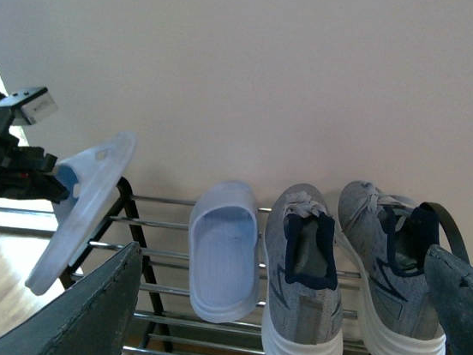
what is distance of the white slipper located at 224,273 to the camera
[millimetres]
Roughly 388 mm.
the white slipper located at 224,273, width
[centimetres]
About 8.2 cm across.
